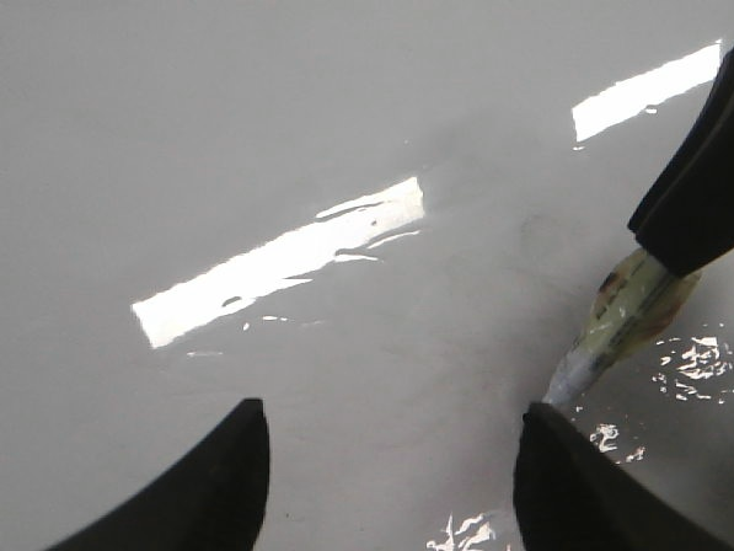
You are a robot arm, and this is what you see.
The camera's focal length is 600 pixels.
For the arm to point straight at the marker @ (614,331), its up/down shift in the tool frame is 3 centimeters down.
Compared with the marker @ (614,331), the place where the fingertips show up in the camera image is lower.
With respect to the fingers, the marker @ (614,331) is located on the right.
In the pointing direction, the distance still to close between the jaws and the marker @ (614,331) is 10 centimeters.
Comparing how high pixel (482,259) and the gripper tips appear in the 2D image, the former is higher.
